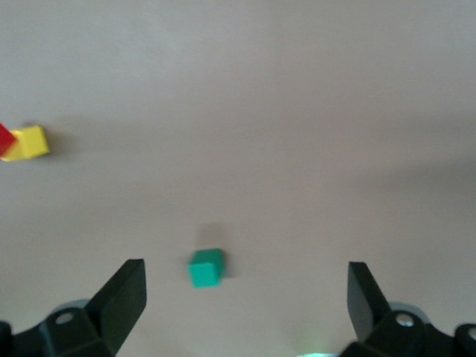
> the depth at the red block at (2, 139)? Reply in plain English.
565 mm, roughly.
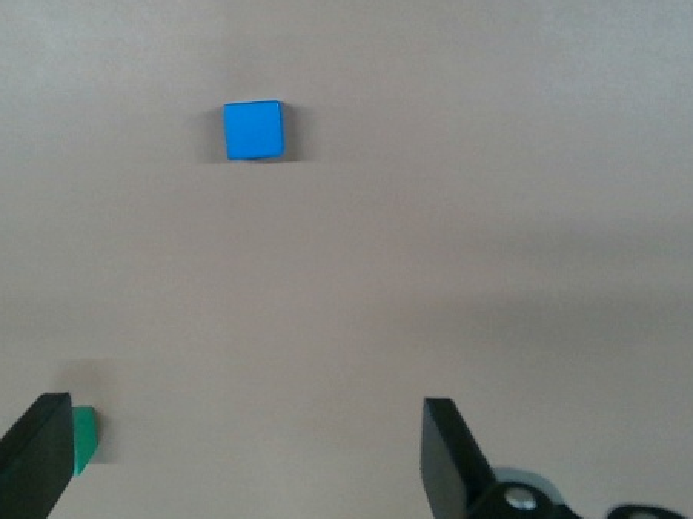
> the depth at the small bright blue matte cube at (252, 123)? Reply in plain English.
524 mm, roughly.
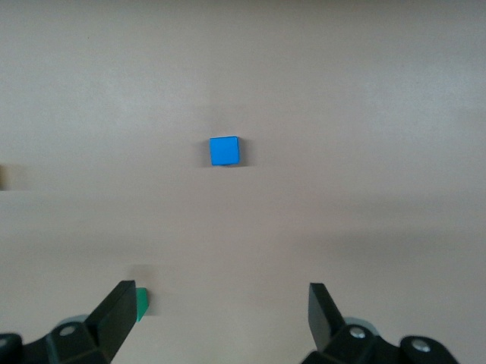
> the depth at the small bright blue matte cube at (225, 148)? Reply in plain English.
524 mm, roughly.
